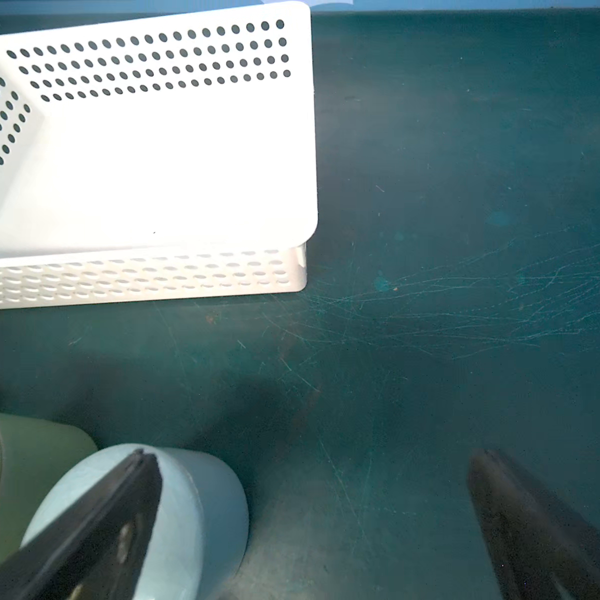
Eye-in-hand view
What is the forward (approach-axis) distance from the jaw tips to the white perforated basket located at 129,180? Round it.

Approximately 30 centimetres.

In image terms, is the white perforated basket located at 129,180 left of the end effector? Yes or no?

Yes.

